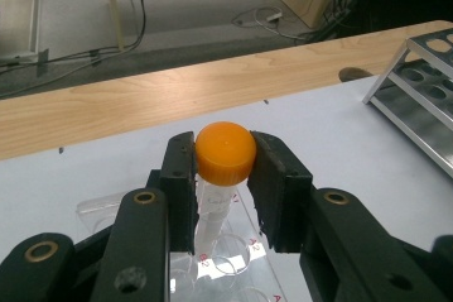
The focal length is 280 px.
[request] Looking at the picture, would you say the metal rack at pixel <414, 94> is left or right of the orange cap at pixel <225, 145>?
[reply] Right.
[request] From the camera's point of view, does the orange cap at pixel <225, 145> need to move closer or farther to get to the metal rack at pixel <414, 94>?
[reply] Farther.
[request] Is the width of the orange cap at pixel <225, 145> over 2 in?
[reply] No.
